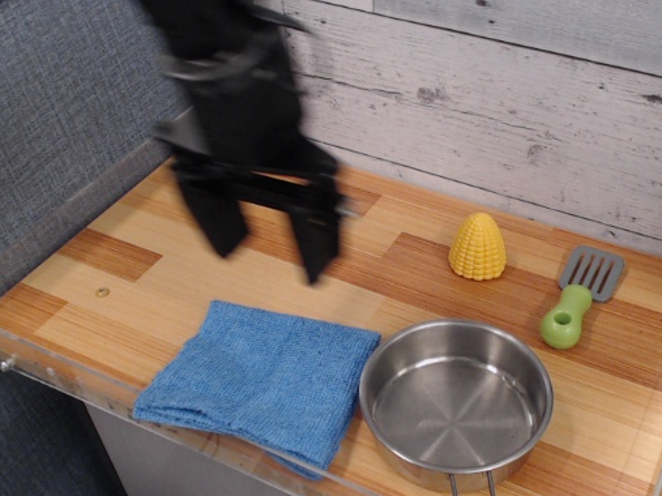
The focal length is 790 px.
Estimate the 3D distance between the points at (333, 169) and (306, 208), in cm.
2.2
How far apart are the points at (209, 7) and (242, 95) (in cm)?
3.8
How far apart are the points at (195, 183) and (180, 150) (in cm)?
2.1
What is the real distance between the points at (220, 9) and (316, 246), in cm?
10.8
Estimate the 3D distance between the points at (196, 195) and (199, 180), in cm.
0.7
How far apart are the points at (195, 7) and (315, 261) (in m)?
0.12
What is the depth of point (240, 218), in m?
0.41
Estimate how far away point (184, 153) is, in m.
0.38
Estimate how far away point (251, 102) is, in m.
0.33
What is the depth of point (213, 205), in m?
0.39
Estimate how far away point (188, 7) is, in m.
0.30
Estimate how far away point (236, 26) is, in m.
0.31
